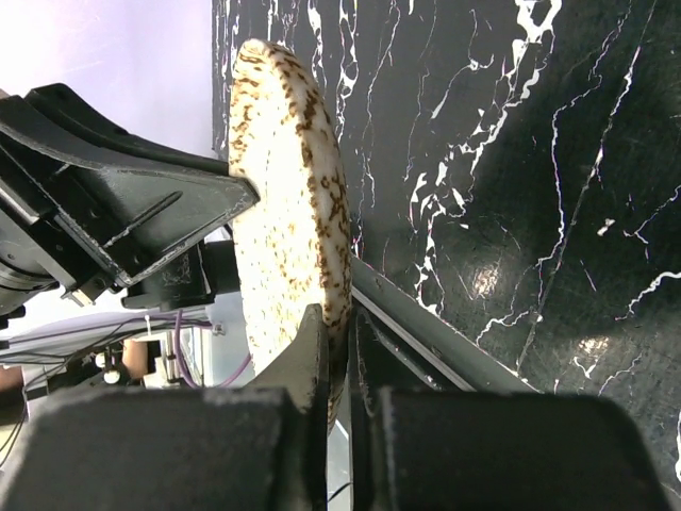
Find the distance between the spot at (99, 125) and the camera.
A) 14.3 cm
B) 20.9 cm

B

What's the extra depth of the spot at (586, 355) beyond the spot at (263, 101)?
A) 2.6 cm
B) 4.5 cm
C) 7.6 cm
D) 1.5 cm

A

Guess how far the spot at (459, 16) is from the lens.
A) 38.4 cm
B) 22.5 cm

B

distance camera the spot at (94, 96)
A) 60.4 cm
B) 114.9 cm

A

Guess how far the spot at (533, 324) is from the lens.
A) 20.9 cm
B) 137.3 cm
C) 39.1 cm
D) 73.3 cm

A

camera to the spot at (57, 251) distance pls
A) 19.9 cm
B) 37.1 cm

A

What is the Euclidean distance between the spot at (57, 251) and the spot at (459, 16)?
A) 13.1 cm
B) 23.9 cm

B

